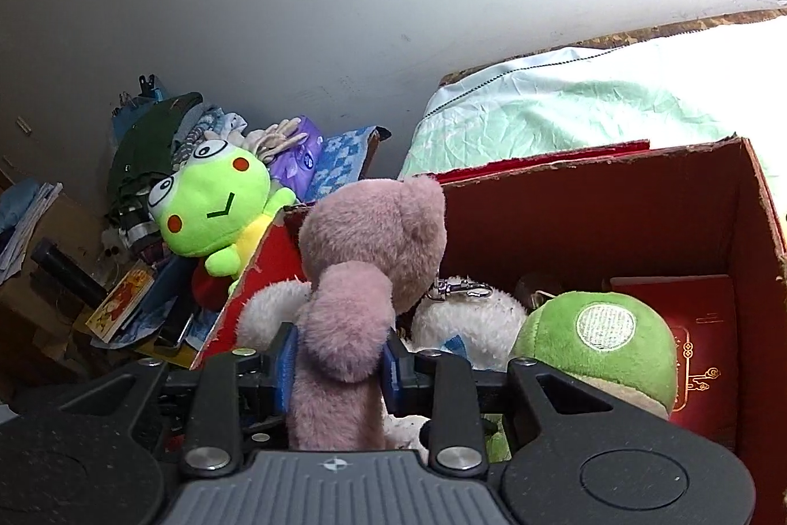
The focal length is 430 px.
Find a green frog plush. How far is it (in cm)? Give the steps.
Position in the image: (215, 211)
Edges: (179, 254), (253, 155)
Apparent span = √((253 − 179)² + (254 − 155)²) = 124 px
True span ≈ 13.7 cm
Depth = focal length × true span / apparent span = 430 × 13.7 / 124 = 47.5 cm
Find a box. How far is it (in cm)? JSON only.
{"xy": [691, 209], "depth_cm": 15.8}
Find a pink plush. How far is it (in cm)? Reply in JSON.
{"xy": [371, 242], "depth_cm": 14.6}
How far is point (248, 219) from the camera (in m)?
0.464
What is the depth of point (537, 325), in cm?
15.0
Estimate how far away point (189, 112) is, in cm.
69.0
